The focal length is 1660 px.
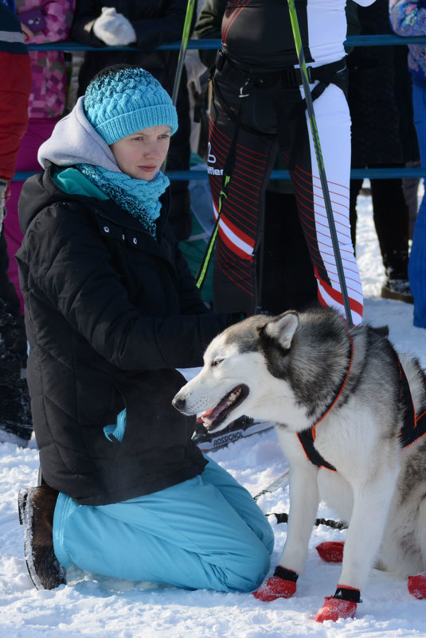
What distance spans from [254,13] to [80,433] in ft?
8.03

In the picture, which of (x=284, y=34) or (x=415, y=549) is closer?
(x=415, y=549)

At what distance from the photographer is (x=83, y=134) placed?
462cm

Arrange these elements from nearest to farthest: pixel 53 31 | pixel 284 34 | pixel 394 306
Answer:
1. pixel 284 34
2. pixel 53 31
3. pixel 394 306

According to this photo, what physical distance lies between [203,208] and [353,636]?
6966 millimetres

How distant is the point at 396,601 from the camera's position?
14.7 ft

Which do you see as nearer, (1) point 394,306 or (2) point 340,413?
(2) point 340,413

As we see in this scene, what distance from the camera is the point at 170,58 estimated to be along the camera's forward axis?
9250mm

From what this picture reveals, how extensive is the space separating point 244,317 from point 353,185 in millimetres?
5537

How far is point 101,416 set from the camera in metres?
4.70

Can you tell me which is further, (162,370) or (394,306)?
(394,306)

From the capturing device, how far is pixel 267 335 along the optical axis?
430 cm

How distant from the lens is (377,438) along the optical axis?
14.4 ft

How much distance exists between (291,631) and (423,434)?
2.55 ft

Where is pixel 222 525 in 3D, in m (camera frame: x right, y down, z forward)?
(0.03, 0.60, 4.81)

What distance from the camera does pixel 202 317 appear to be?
4.44 meters

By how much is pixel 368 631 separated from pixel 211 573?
727mm

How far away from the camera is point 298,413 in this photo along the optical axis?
4.39 metres

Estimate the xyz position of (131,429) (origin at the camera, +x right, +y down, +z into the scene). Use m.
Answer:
(-0.23, 0.31, 4.61)

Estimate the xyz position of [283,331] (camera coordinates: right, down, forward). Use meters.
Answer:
(0.18, 0.03, 4.27)

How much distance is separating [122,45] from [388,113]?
2071 mm

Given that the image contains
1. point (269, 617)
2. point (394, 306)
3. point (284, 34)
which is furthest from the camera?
point (394, 306)

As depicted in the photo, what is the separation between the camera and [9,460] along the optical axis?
261 inches
